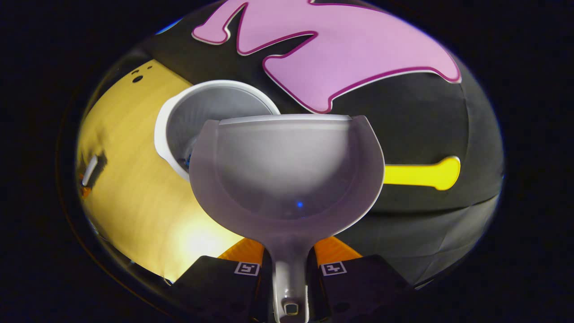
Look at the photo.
Quick sanity check: point <345, 249> more than 6 cm out from the camera? Return JSON.
Answer: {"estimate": true}
Need depth of point <295, 146> from the camera. Measure in cm. No need to be exact. Return JSON.
Answer: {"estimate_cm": 16}
Is point <274, 207> less than 8.8 cm out from the lens? Return JSON.
Answer: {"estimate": false}
For this image, determine the depth of point <254, 183>. Measure in cm. No need to be exact. Return JSON.
Answer: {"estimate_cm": 16}
